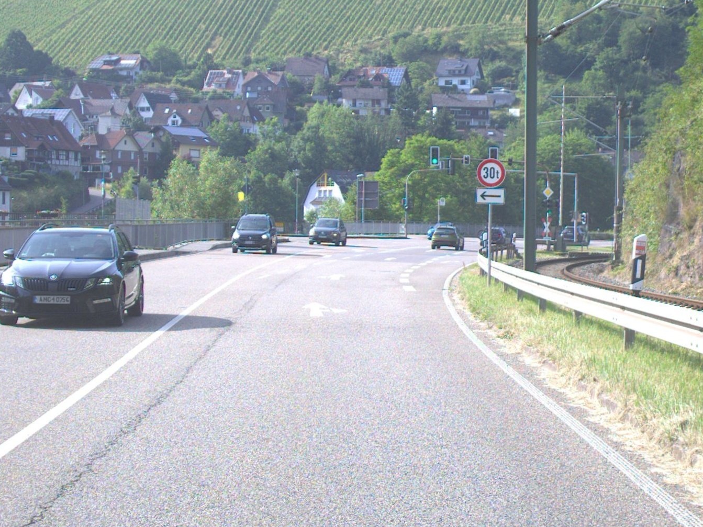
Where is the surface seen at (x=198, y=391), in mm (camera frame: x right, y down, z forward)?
(-1381, 1150, 16236)

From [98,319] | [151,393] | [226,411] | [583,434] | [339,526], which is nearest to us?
[339,526]

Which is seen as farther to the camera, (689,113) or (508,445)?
(689,113)

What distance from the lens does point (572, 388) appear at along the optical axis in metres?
16.4

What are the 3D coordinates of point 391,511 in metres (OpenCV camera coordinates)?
(0.22, 1.33, 9.68)

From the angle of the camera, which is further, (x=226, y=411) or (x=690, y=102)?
(x=690, y=102)

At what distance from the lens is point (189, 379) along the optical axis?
17.6 metres

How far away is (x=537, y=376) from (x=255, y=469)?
23.7ft

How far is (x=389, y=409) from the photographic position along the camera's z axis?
49.1 ft

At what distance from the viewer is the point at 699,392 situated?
1292cm

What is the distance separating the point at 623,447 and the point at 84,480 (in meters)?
3.78

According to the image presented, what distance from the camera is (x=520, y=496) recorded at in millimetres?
10196

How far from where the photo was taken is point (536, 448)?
12.4 m

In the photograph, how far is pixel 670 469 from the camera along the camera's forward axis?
1119 centimetres

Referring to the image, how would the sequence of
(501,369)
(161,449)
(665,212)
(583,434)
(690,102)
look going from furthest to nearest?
1. (665,212)
2. (690,102)
3. (501,369)
4. (583,434)
5. (161,449)

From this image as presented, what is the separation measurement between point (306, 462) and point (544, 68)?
27.9m

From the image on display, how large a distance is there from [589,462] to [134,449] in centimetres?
305

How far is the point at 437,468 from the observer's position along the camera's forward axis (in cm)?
1133

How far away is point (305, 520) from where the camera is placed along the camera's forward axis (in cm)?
929

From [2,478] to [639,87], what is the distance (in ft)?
221

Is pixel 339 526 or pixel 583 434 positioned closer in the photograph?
pixel 339 526

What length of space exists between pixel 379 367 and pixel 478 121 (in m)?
18.3

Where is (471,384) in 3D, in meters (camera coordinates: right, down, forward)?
(1.15, 1.15, 17.24)
